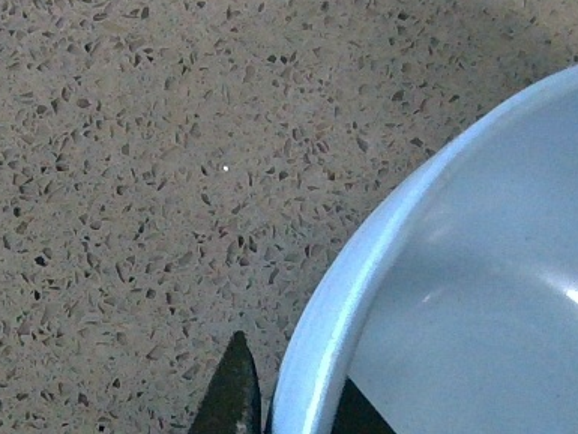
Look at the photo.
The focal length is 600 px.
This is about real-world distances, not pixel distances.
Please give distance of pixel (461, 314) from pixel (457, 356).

1 cm

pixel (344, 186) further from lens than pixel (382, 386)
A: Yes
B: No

A

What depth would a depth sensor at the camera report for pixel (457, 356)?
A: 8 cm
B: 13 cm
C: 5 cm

B

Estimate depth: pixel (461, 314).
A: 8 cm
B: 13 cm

B

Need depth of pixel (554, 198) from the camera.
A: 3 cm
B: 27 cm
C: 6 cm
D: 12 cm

D

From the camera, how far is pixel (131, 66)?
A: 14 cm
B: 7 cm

A

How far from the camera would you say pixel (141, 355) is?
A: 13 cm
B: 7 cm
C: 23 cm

A

